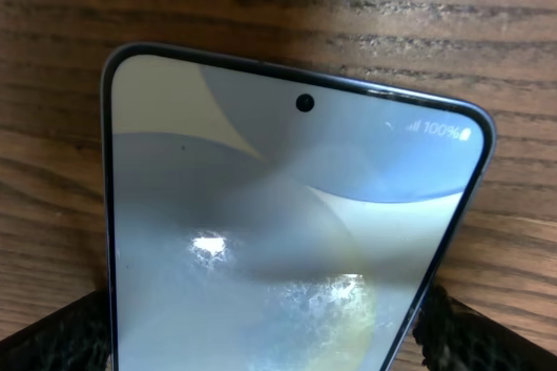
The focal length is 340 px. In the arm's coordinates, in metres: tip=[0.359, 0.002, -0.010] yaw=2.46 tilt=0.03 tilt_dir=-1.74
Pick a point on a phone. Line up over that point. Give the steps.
Phone: pixel (292, 174)
Going straight down, the gripper lands at: (270, 310)
Error right in the picture ≈ 0.005 m
Error up in the picture ≈ 0.043 m
Picture right, in the arm's axes = (cos(yaw), sin(yaw)) = (cos(2.46), sin(2.46)) = (-0.777, 0.630)
Picture up, in the arm's axes = (-sin(yaw), cos(yaw)) = (-0.630, -0.777)
Move = error right × picture right + error up × picture up = 0.005 × (-0.777, 0.630) + 0.043 × (-0.630, -0.777) = (-0.031, -0.030) m
Target = tip + move = (0.359, 0.002) + (-0.031, -0.030) = (0.328, -0.028) m
Length of the move = √((-0.031)² + (-0.030)²) = 0.043 m
Lined up to begin with (within 0.02 m)? 0.043 ≥ 0.02, so no
